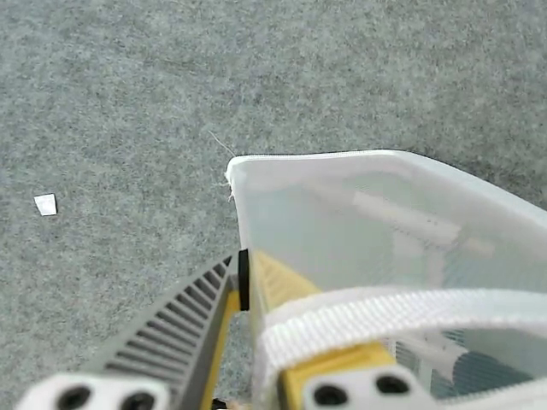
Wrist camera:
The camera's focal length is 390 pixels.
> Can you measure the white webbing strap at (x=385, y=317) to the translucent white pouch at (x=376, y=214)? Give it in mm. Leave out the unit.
169
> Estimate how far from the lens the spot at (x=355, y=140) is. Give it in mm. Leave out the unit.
270
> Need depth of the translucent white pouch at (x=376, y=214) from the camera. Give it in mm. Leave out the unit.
256
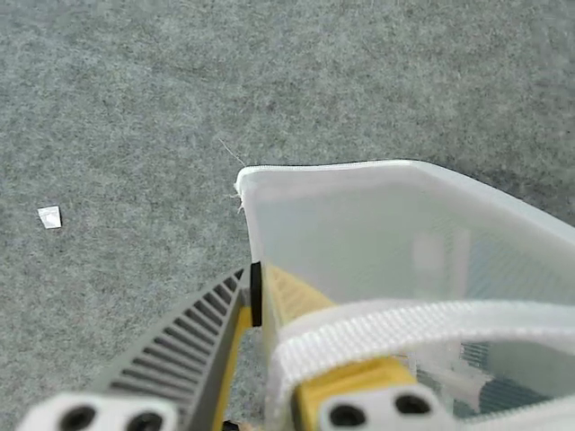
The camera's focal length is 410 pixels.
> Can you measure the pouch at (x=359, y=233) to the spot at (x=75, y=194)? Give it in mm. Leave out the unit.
184
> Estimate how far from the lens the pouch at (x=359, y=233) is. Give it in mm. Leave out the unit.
206
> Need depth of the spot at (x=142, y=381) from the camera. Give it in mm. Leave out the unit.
69
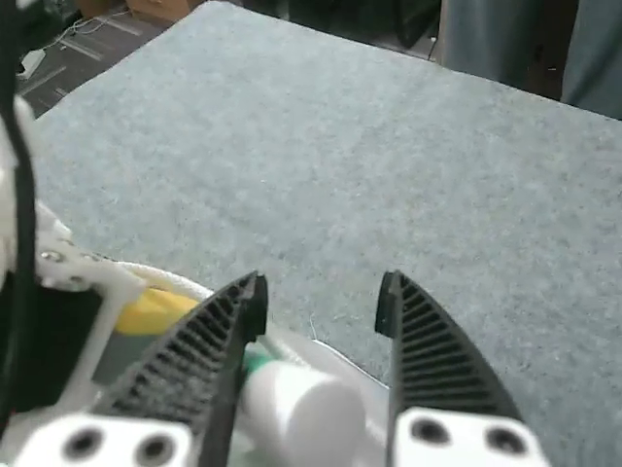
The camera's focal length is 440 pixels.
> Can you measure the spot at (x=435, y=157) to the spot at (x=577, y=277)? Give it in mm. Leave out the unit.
159
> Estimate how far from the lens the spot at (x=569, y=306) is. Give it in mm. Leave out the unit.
312
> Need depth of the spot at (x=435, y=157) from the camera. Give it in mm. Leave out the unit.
417
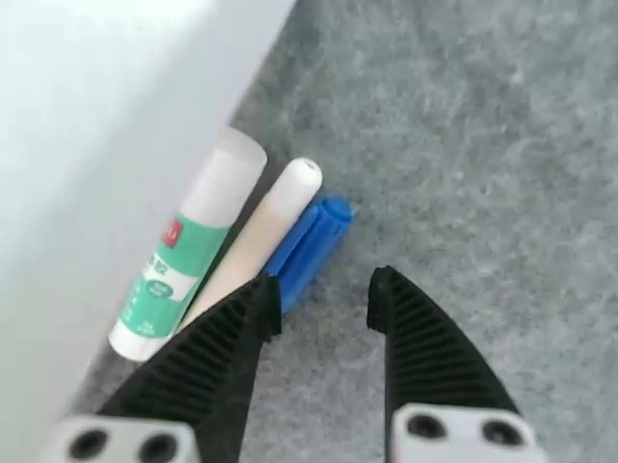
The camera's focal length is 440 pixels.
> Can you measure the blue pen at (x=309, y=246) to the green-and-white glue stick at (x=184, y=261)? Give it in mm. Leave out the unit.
37
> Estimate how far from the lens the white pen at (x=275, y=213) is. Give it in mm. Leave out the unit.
128
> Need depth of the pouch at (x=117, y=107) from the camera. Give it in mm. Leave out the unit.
117
